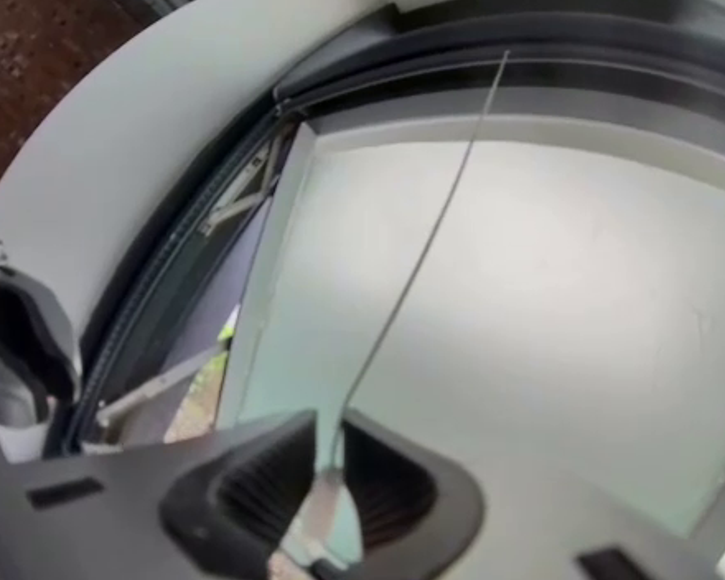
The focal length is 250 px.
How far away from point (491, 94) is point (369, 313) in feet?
1.090

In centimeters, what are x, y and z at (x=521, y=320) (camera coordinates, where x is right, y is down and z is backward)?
(17.5, 3.3, -25.4)

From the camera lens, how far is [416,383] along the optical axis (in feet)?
0.997

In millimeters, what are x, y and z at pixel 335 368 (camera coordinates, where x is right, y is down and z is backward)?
(-40, 121, -370)

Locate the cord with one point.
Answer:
(429,239)

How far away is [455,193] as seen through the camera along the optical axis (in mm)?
311

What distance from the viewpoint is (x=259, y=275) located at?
45.6cm

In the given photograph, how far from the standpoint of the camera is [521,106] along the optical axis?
0.249 metres

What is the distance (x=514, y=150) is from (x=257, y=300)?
491 mm

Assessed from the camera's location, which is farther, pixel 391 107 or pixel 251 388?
pixel 251 388

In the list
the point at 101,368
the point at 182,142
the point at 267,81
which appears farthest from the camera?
the point at 267,81

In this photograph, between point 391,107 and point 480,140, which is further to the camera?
point 391,107

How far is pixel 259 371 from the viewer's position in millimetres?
467

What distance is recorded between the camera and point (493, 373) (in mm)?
261

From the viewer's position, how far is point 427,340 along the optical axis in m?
0.305

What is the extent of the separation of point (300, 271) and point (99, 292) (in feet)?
1.198

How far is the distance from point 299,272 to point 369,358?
20.8 cm

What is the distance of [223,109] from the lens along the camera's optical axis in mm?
375
